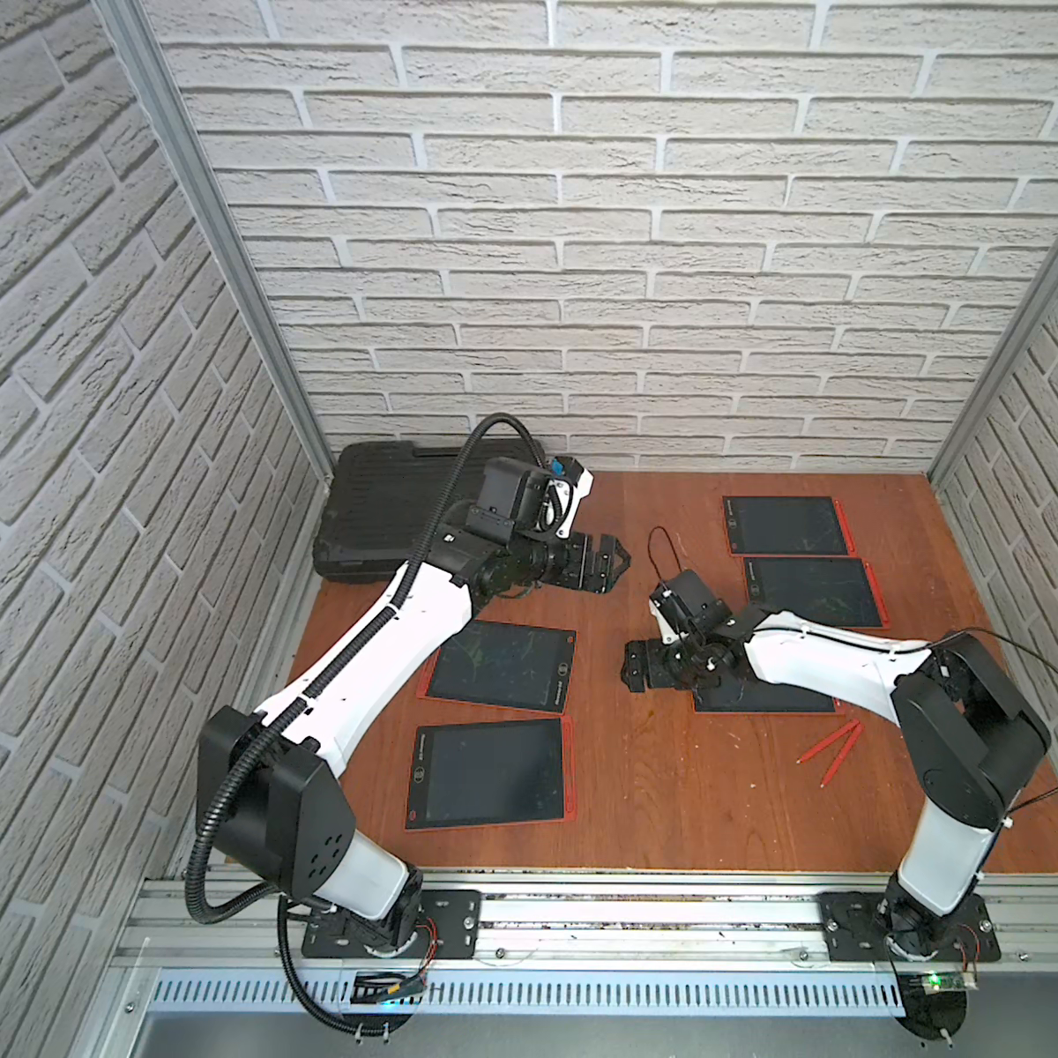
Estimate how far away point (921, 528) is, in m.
1.160
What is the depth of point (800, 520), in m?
1.161
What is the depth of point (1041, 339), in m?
0.989
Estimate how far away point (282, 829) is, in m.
0.420
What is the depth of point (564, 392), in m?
1.135
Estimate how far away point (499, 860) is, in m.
0.806
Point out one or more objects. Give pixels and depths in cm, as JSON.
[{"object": "red tablet", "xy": [532, 668], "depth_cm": 96.7}, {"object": "red tablet", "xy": [756, 523], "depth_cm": 115.8}, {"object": "red tablet with green scribbles", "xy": [848, 588], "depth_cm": 107.2}, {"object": "red tablet", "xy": [480, 772], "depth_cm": 135.8}, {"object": "white perforated cable duct", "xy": [792, 996], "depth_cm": 71.8}, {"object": "aluminium front rail", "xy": [532, 925], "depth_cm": 77.0}]
